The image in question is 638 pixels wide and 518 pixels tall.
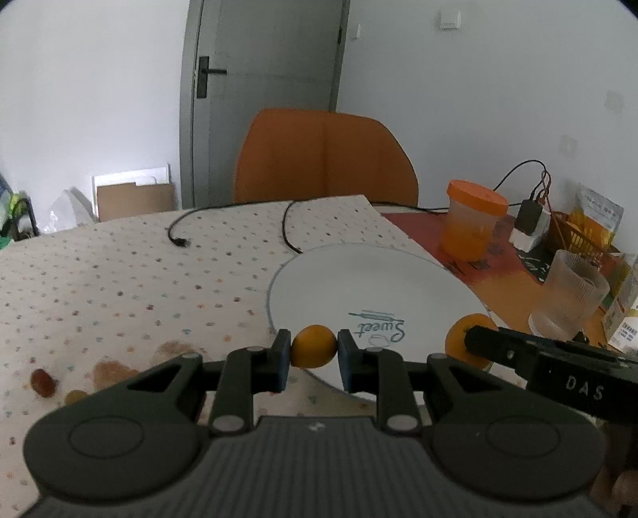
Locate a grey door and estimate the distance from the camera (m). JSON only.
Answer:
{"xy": [271, 72], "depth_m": 1.294}

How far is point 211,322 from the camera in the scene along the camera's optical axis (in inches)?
9.73

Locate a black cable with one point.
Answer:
[179, 242]

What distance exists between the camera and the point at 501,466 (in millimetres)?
39

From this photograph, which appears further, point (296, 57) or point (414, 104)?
point (296, 57)

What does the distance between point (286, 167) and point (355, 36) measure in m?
1.196

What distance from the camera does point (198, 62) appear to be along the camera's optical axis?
111.9 cm

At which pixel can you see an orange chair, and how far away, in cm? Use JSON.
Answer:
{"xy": [325, 155], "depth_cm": 69.0}

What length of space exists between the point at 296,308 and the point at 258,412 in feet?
0.305

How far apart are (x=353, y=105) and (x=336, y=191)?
0.949 m

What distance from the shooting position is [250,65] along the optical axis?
122.9 cm

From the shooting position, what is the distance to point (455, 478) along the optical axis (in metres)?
0.040

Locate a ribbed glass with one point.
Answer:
(570, 295)

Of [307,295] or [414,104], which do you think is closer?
[307,295]

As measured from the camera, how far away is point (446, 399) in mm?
70

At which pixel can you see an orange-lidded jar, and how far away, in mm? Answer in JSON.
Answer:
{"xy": [473, 219], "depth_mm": 376}

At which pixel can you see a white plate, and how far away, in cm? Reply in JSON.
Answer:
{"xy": [371, 287], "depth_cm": 30.4}

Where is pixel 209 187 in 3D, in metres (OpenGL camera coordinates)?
(-0.592, 0.434, -1.498)

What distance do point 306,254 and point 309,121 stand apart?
1.633ft

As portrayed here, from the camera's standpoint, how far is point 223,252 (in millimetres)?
343

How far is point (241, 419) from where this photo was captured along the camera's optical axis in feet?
0.201

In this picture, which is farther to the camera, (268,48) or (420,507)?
(268,48)

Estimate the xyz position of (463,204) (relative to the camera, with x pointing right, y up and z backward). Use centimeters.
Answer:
(20.0, 8.7, -37.1)
